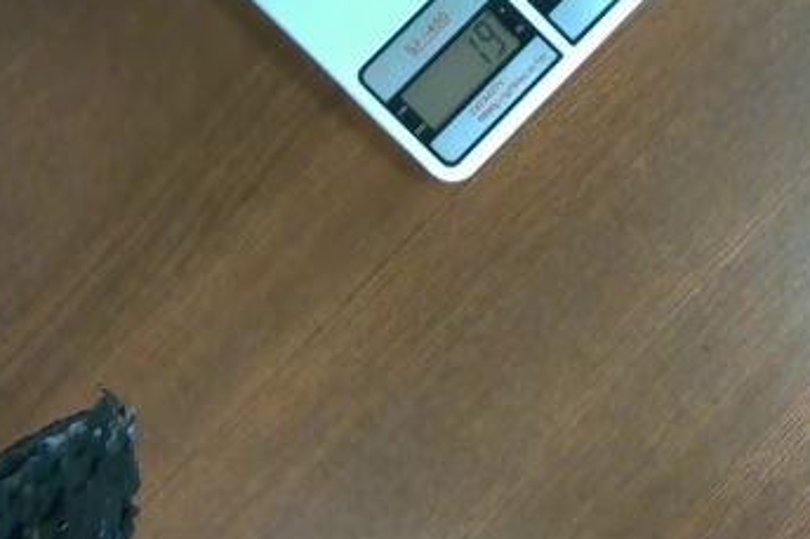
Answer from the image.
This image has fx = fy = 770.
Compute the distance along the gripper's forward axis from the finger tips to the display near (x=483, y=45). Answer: I'd say 0.242 metres.
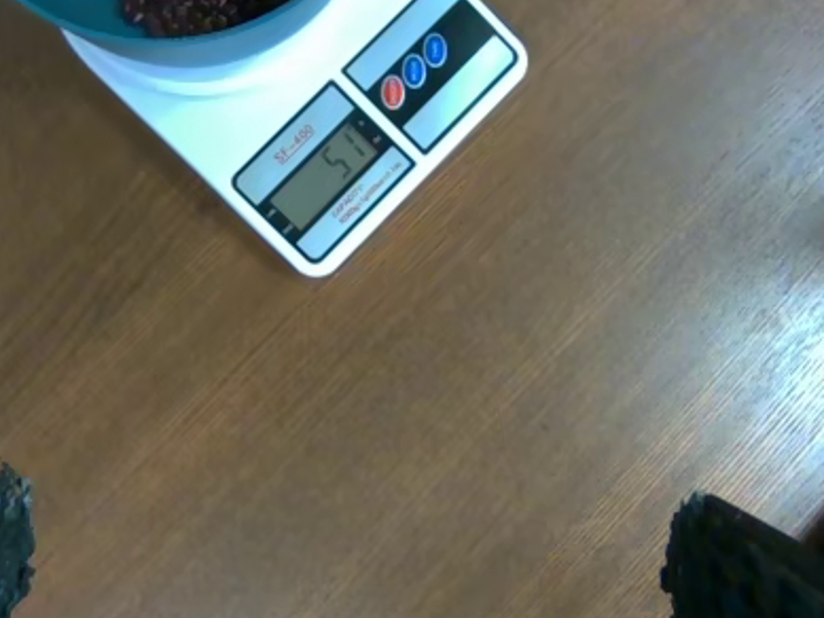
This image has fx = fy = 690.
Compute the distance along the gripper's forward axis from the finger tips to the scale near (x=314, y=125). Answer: I'd say 0.247 metres.
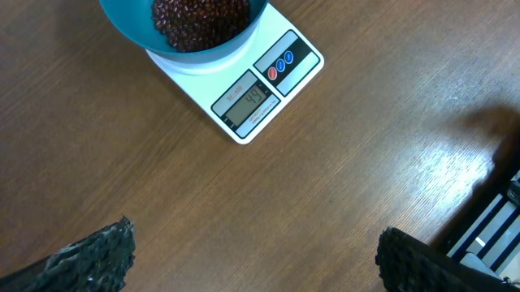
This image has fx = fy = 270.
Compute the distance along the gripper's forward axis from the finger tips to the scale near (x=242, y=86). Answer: I'd say 0.247 metres.
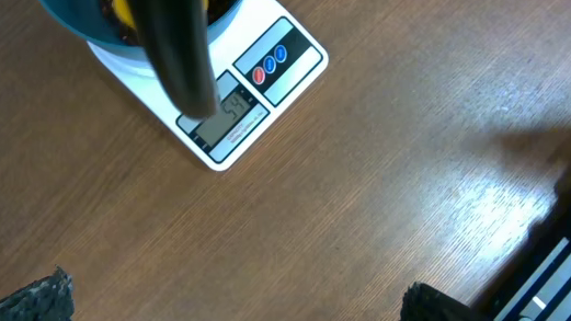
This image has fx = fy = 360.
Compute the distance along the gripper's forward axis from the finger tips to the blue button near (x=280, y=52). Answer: I'd say 0.271 metres.
